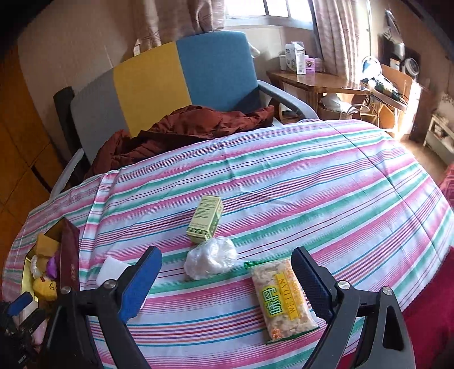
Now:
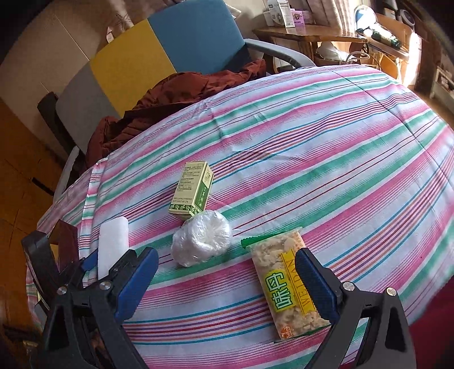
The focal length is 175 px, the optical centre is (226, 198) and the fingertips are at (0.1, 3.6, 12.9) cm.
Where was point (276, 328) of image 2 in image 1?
[268, 331]
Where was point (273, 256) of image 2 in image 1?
[268, 275]
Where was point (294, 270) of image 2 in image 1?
[284, 286]
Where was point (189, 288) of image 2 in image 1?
[194, 298]
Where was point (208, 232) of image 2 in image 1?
[219, 253]
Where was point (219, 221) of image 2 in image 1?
[229, 246]
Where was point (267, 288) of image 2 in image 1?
[263, 299]
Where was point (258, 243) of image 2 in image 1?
[258, 266]
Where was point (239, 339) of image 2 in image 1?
[235, 342]
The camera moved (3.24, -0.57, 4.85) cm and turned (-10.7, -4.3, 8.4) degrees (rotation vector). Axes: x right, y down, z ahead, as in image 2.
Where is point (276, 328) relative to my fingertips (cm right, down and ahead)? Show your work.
In image 1: (268, 331)
Lens distortion: large, but it mostly cancels out here
Without the rotation = (268, 331) rotated by (10.7, 4.3, -8.4) degrees = (292, 280)
Parallax in y = 280 - 328 = -48 px
Pixels from centre = 280 - 198 = 82 px
Depth = (focal length * move down - pixels from centre * move ahead) / parallax = (175 * (-0.57) - 82 * 4.85) / (-48) = (-99.75 - 397.7) / (-48) = -497.45 / (-48) = 10.4 cm
Right of the camera: about 3.9 cm
Down from the camera: about 10.1 cm
From the fingertips = (right, down, depth) - fingertips = (3.9, 10.1, 10.4) - (0.1, 3.6, 12.9) = (3.8, 6.5, -2.5) cm
Between the fingers? no
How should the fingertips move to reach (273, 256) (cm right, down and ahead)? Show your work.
In image 1: (268, 275)
Lens distortion: too large to triangulate
Depth: about 14.4 cm
Right of the camera: about 4.1 cm
Down from the camera: about 5.0 cm
From the fingertips = (right, down, depth) - fingertips = (4.1, 5.0, 14.4) - (0.1, 3.6, 12.9) = (4.0, 1.4, 1.5) cm
Between the fingers? maybe
